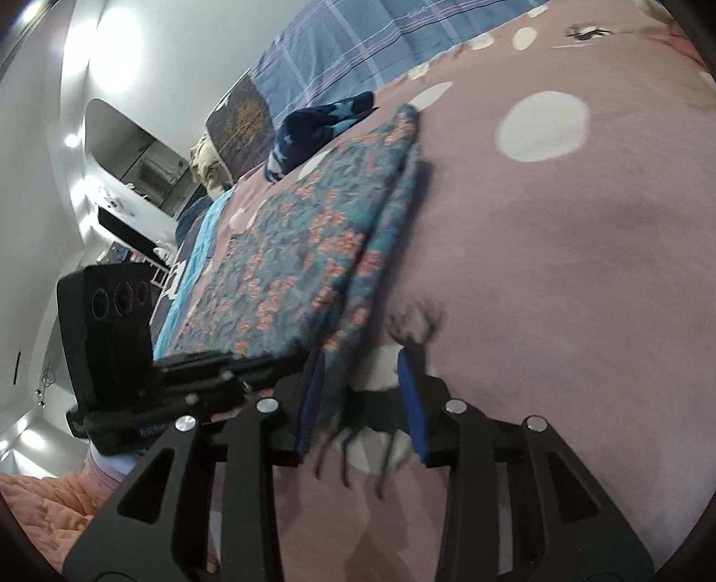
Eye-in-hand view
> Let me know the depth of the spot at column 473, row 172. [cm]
15.3cm
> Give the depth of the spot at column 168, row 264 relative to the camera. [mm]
2887mm
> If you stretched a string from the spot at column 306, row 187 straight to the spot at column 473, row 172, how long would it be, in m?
0.225m
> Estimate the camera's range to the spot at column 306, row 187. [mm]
324mm
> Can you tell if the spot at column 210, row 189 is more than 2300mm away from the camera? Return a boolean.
false
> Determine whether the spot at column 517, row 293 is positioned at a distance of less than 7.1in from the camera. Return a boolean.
true
